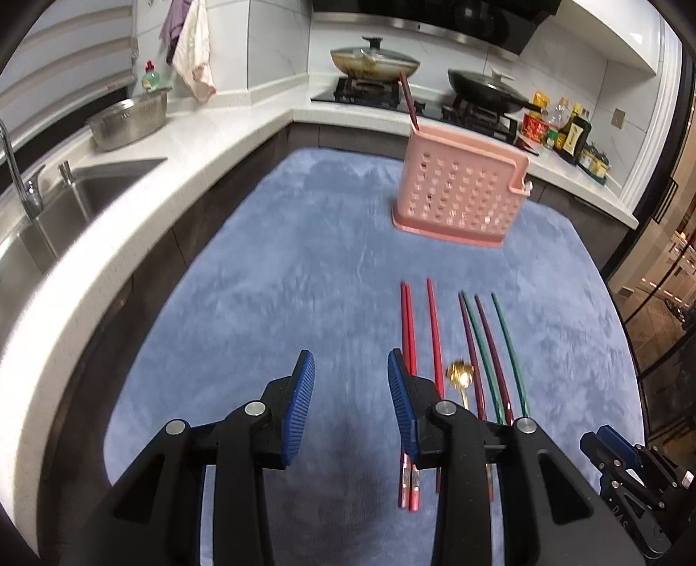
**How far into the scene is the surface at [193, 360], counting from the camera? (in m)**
0.230 m

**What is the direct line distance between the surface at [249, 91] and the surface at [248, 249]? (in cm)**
58.6 cm

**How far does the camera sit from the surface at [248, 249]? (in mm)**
334 mm

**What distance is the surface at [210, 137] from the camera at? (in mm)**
450 mm

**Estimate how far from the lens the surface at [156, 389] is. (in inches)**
8.0 in

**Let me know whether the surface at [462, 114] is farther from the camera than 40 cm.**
yes

